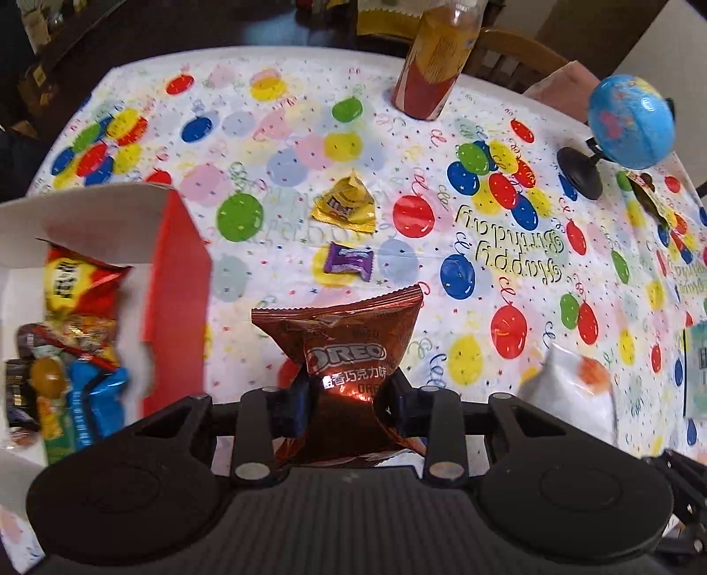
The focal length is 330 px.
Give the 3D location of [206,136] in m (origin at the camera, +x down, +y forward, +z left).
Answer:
(-0.176, 0.312, 0.158)

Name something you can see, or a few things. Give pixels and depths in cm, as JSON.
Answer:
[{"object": "table", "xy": [286, 132], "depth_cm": 32.8}, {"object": "red box", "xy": [176, 283], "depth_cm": 18.1}, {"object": "brown Oreo pack", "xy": [342, 348], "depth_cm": 13.7}]

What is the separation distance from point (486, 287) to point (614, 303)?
8.65 inches

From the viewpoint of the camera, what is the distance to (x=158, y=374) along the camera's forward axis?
15.1 cm

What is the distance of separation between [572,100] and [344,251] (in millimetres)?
799

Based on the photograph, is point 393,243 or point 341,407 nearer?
point 341,407

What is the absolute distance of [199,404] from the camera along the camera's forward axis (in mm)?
86

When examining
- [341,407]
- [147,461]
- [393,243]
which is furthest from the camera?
[393,243]

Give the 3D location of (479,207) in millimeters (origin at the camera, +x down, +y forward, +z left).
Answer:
(-97, 335, -142)

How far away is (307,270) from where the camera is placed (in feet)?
0.92

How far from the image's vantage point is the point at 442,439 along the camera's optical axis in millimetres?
72

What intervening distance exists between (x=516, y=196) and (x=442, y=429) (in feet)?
1.20

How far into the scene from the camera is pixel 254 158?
31.1 centimetres

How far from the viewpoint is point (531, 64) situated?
0.59 m

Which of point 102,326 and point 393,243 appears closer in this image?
point 102,326

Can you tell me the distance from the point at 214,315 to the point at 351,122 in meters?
0.26

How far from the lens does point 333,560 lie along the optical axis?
39mm

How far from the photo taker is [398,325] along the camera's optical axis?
0.16 m
